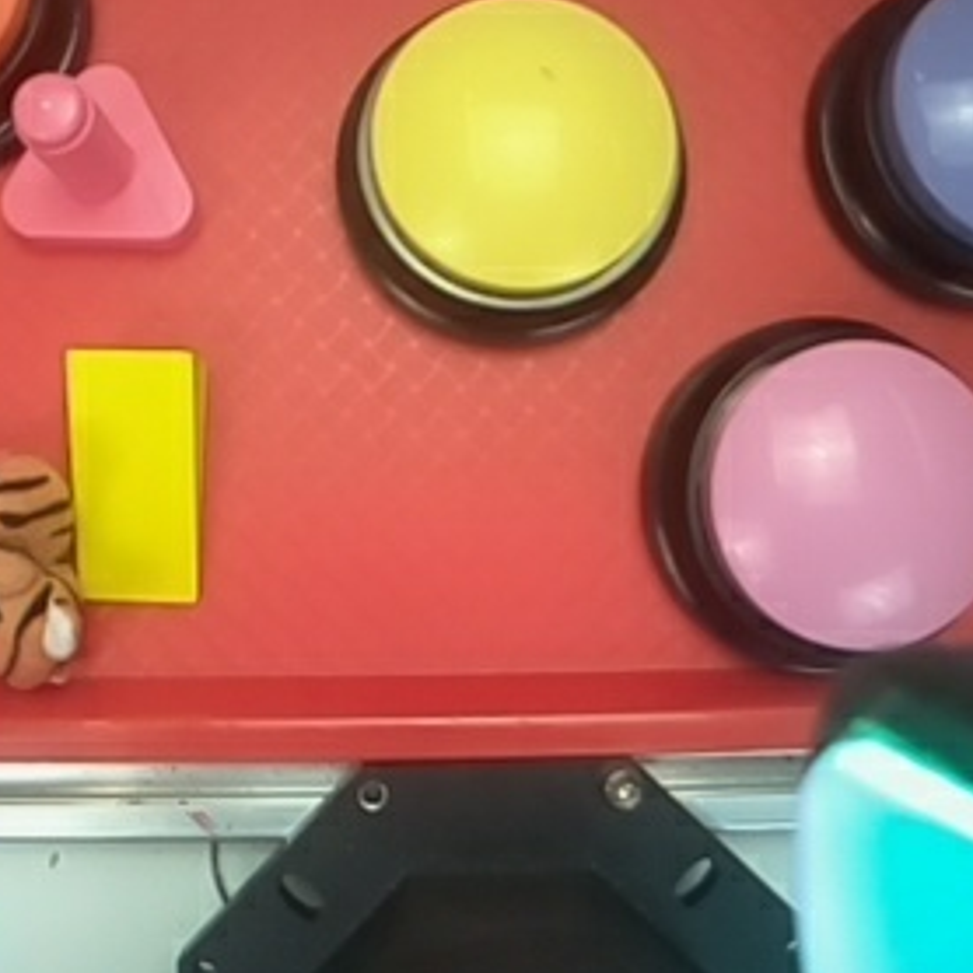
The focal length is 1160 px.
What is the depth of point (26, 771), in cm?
28.9
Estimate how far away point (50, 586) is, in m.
0.278
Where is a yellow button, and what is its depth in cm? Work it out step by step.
Position in the image: (519, 148)
Edges: (362, 148), (680, 148)
Size in the image = 680 - 362 = 318 px
True size ≈ 7.4 cm
Distance from the camera = focal length · true size / size in the image = 1160 · 7.4 / 318 = 27.0 cm
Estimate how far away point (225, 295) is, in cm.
30.0
